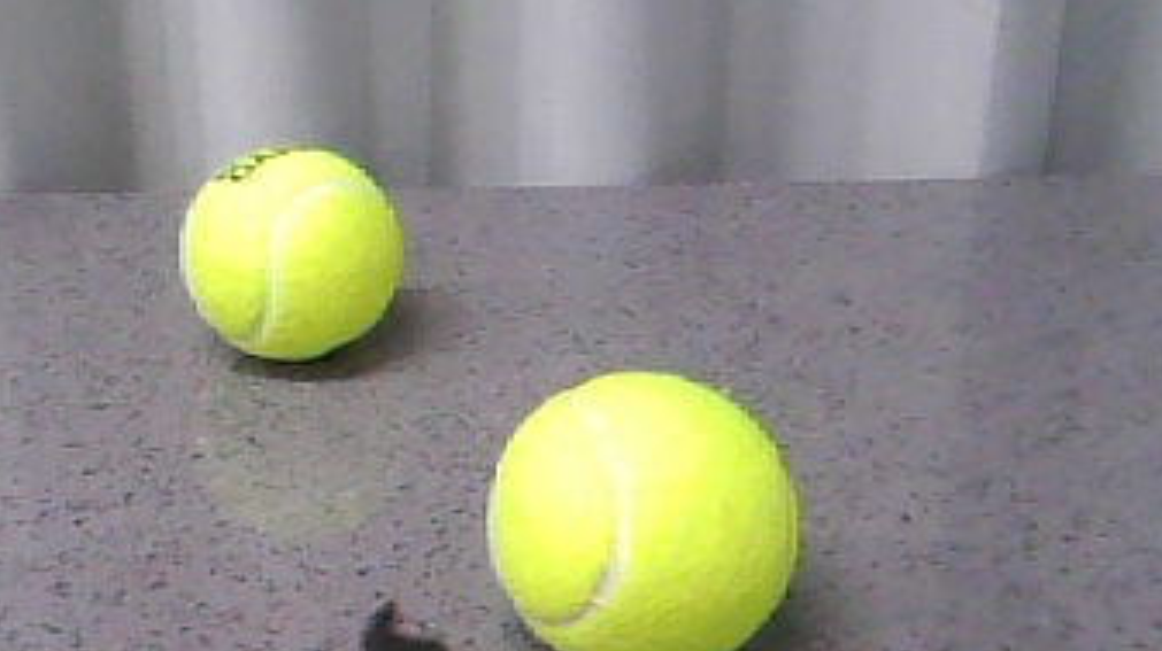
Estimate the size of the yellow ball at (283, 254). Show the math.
Real size ≈ 6.8 cm
Opposite edges: (181, 254), (401, 254)
Size in the image = 401 − 181 = 220 px
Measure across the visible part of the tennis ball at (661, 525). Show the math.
Real size ≈ 6.7 cm
Opposite edges: (487, 525), (798, 525)
Size in the image = 798 − 487 = 311 px
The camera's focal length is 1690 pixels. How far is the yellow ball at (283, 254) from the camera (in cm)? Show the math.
Distance from the camera = focal length × real size / size in the image = 1690 × 6.8 / 220 = 52.2 cm
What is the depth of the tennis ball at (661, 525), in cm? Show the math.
Distance from the camera = focal length × real size / size in the image = 1690 × 6.7 / 311 = 36.4 cm
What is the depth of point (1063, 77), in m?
0.680
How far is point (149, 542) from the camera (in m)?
0.444
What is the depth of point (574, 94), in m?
0.670
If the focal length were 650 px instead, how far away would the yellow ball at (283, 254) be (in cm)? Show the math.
Distance from the camera = focal length × real size / size in the image = 650 × 6.8 / 220 = 20.1 cm
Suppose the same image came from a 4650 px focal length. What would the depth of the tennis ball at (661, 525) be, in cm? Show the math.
Distance from the camera = focal length × real size / size in the image = 4650 × 6.7 / 311 = 100.2 cm
